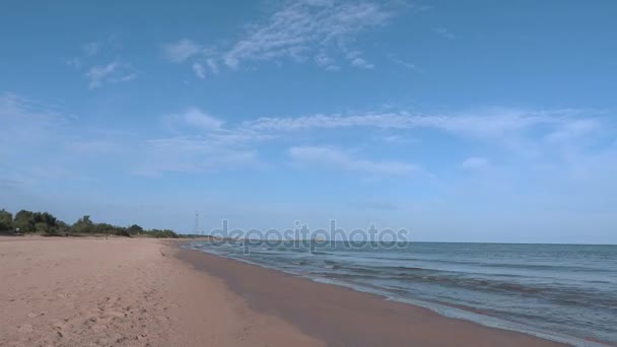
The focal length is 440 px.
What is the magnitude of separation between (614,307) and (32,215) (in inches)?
3353

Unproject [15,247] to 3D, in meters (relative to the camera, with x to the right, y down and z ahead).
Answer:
(-20.56, 5.17, 30.80)

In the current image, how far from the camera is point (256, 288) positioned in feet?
54.2

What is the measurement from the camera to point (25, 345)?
20.0ft

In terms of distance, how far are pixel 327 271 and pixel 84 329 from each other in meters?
21.1

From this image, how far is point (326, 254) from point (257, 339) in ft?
166

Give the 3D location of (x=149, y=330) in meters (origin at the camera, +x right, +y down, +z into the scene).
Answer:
(-2.80, 2.77, 7.75)

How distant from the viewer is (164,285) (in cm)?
1468

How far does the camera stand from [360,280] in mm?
21672

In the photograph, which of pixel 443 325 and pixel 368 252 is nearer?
pixel 443 325

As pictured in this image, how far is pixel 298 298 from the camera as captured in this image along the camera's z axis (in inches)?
554

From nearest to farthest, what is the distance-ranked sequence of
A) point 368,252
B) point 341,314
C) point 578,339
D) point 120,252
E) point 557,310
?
point 578,339, point 341,314, point 557,310, point 120,252, point 368,252

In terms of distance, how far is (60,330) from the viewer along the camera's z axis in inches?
276

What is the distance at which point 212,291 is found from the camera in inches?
575

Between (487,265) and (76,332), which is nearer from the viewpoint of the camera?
(76,332)

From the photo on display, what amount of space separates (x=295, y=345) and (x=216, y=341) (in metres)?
1.36

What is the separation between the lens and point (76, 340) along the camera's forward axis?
6547 millimetres

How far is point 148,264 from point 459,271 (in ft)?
64.0

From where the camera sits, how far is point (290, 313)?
1120 centimetres

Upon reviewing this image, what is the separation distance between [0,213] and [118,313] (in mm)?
75709

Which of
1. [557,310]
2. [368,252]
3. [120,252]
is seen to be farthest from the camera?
[368,252]

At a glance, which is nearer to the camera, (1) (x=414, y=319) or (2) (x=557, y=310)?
(1) (x=414, y=319)

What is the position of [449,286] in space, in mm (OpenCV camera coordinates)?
(6279, 5055, 19594)
